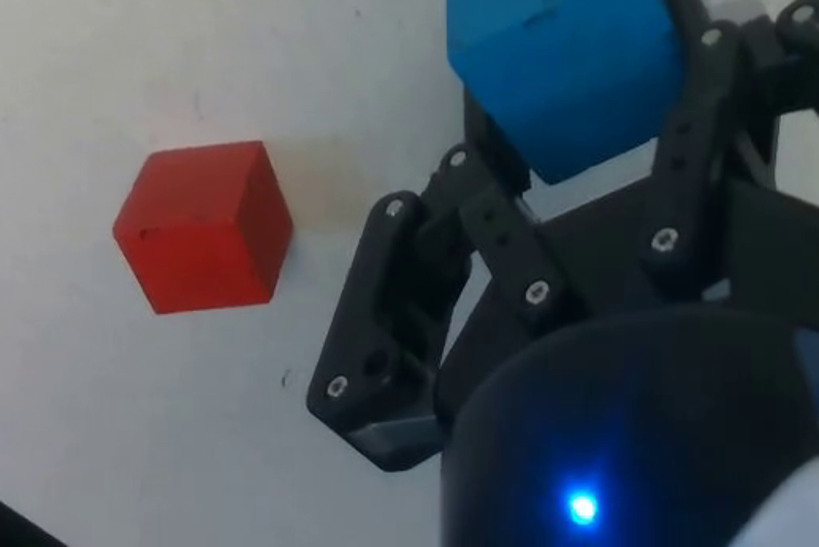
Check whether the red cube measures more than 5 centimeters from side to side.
yes
